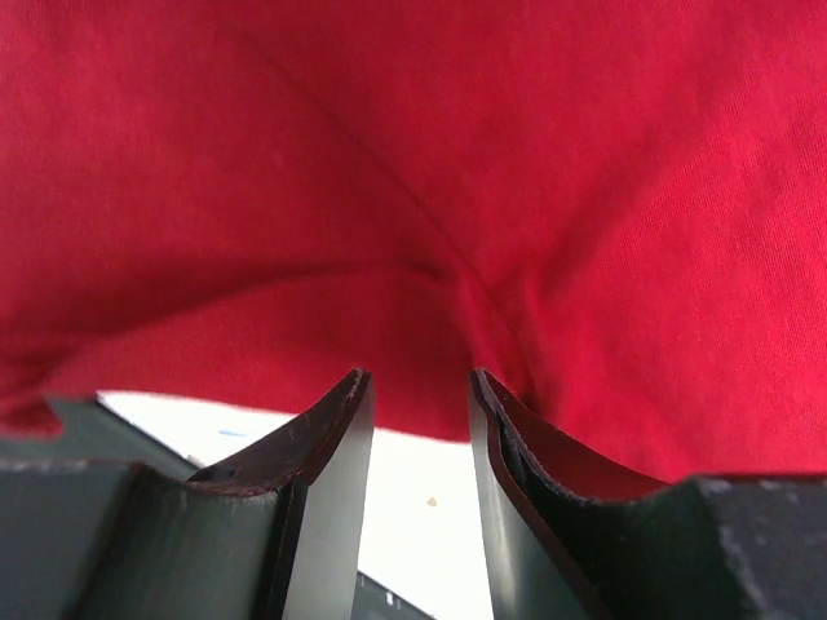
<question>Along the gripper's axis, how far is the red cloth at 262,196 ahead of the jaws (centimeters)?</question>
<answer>3.8</answer>
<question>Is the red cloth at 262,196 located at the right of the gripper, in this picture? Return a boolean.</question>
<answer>false</answer>
